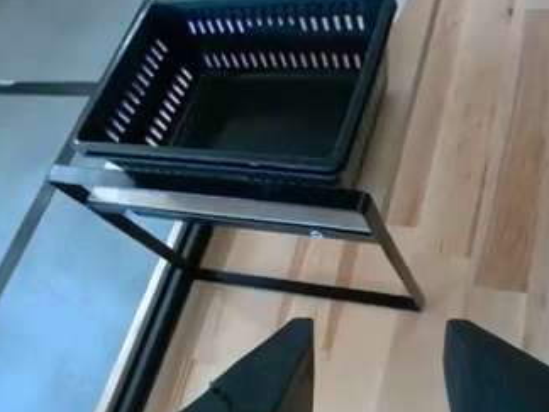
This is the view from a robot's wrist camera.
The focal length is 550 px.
(1) Tell me the distance from the viewpoint to the black basket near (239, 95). Use centimeters. Answer in JSON.
Solution: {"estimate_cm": 34.6}
(2) What vertical jog, in the gripper frame, puts the fingertips in line with the black basket (centimeters)? Answer in JSON. Count up as positive.
Solution: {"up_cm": 2.9}
(3) The black basket right of the gripper? Answer in JSON.
Solution: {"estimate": false}
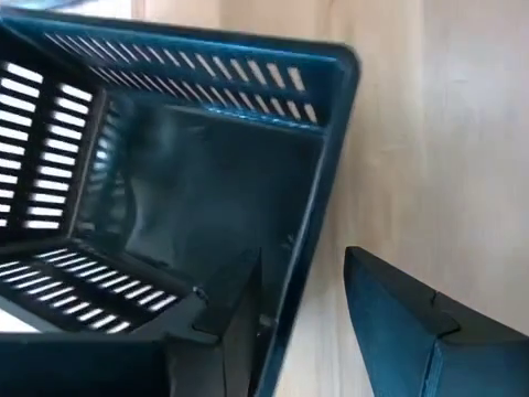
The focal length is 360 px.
(4) Tell me the distance from the viewpoint to the top black basket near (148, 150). Use centimeters. Answer in JSON.
Solution: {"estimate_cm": 17.7}
(5) What vertical jog, in the gripper frame, puts the fingertips in line with the top black basket (centimeters)? Answer in JSON. Positive means up.
Solution: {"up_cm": 1.9}
(6) The top black basket right of the gripper? Answer in JSON.
Solution: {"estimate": false}
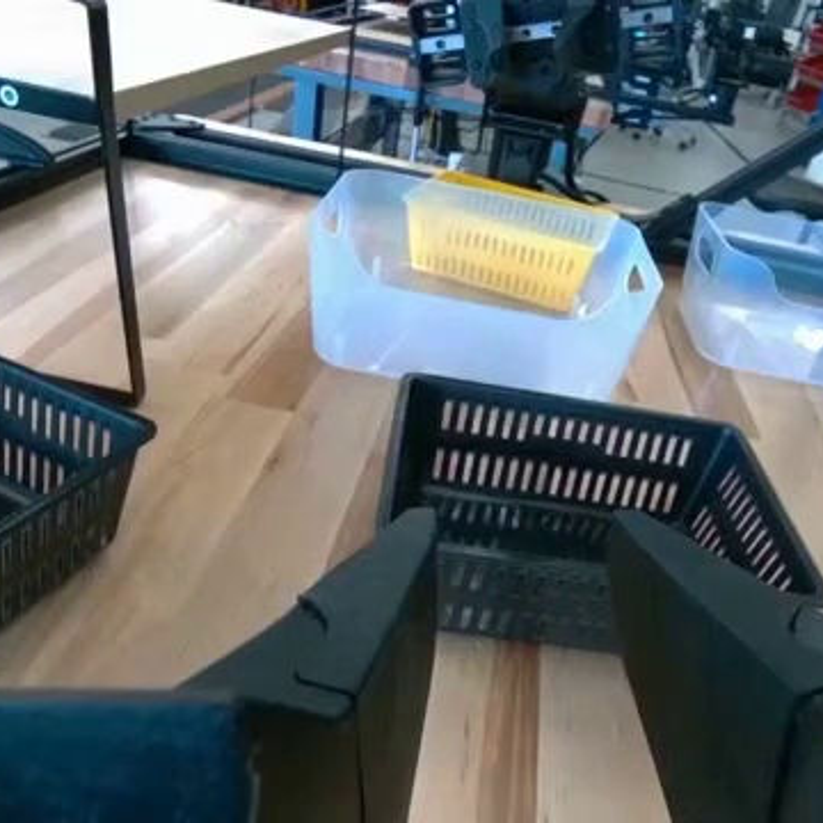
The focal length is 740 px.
(7) Tell me the distance from the viewpoint to the yellow basket near (501, 238). Use centimeters. Answer in JSON.
Solution: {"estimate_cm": 53.0}
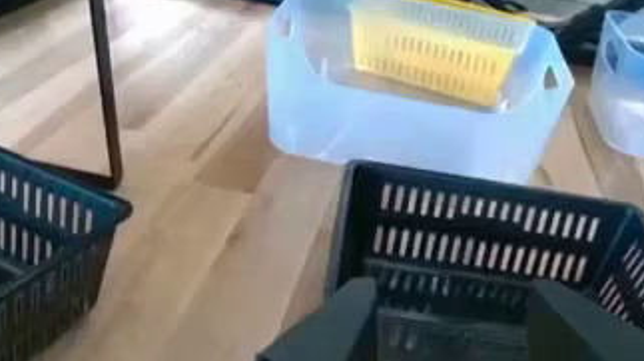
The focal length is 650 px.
(8) Tell me the distance from the viewpoint to the yellow basket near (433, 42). Use centimeters. Answer in JSON.
Solution: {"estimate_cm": 53.0}
